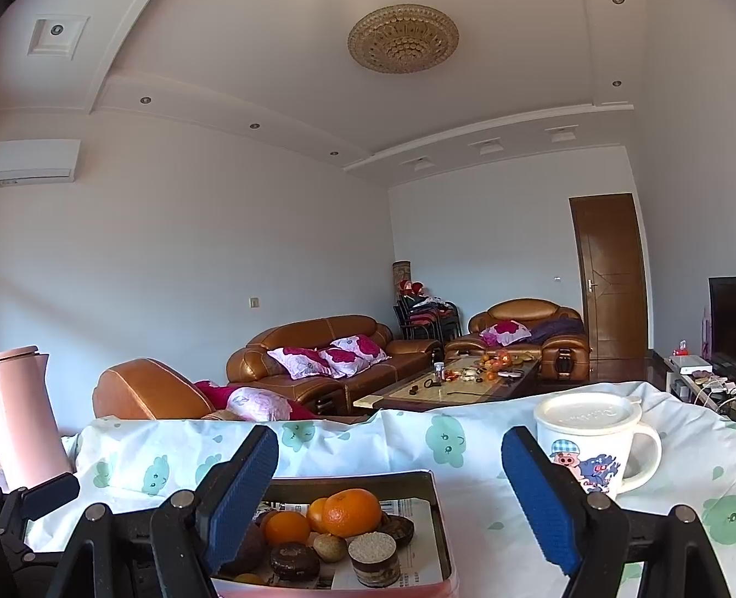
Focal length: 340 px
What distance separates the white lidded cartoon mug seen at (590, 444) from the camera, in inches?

7.5 in

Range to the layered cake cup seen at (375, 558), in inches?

7.0 in

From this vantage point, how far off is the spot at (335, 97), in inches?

108.3 in

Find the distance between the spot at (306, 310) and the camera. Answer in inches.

139.4 in

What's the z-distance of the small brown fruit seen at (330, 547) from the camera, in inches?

8.1 in

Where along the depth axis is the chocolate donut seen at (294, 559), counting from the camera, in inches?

7.3 in

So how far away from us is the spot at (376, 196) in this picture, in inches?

193.4 in

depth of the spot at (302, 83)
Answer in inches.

96.4 in

